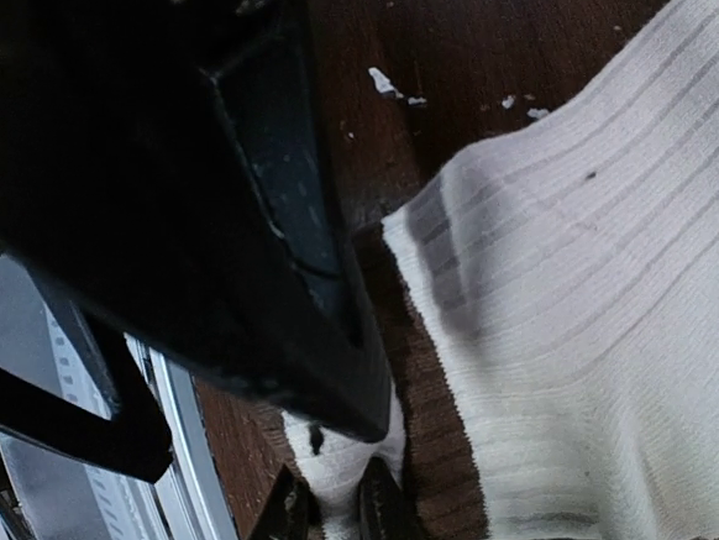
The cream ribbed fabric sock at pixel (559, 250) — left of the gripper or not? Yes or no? no
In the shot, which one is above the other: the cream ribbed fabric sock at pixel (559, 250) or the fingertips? In the shot, the cream ribbed fabric sock at pixel (559, 250) is above the fingertips.
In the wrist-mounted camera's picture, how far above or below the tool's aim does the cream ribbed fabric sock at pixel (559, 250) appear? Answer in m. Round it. For the arm to point straight at the cream ribbed fabric sock at pixel (559, 250), its up/down shift in the gripper's own frame is 0.06 m up.
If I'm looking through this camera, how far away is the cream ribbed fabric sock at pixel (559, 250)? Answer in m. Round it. By my estimate, the cream ribbed fabric sock at pixel (559, 250) is 0.07 m from the camera.
